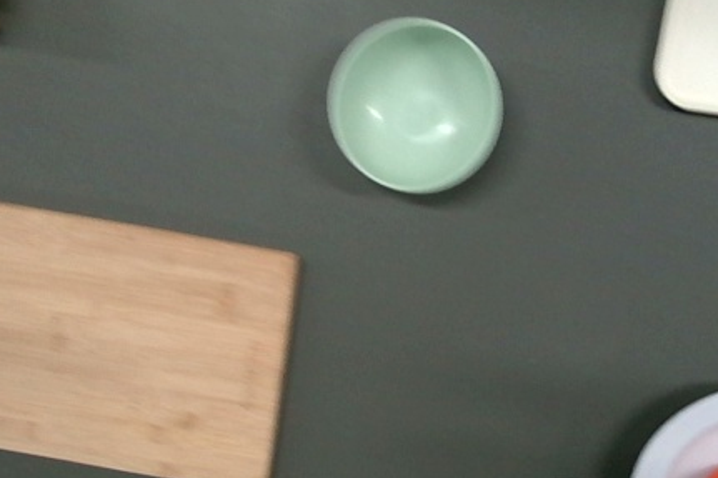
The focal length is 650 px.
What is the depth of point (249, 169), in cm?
58.6
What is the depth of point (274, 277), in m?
0.59
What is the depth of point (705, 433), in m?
0.60
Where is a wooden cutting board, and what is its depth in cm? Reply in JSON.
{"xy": [109, 345], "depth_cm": 60.5}
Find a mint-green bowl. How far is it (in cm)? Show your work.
Location: (417, 100)
Endpoints: (329, 105), (502, 105)
Apparent span = 502 - 329 = 173 px
True span ~ 14.1 cm
Depth = focal length * true span / apparent span = 650 * 14.1 / 173 = 53.0 cm
